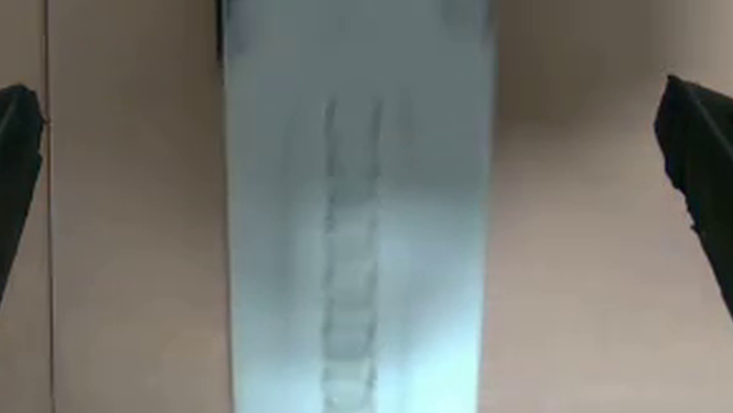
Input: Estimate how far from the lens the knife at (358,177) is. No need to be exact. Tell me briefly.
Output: 156 mm from the camera.
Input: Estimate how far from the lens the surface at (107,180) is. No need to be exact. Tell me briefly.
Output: 159 mm from the camera.
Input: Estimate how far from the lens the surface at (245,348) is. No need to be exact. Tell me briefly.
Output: 158 mm from the camera.
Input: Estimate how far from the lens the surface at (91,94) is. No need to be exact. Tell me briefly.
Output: 156 mm from the camera.
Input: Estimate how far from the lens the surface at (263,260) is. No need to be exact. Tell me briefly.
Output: 158 mm from the camera.
